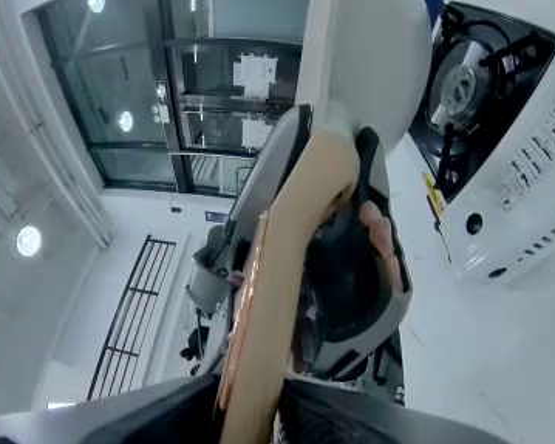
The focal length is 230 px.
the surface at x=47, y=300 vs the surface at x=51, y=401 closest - The surface at x=51, y=401
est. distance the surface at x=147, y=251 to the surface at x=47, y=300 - 247 cm
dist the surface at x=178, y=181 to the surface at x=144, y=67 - 200 cm
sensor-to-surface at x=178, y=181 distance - 410 cm
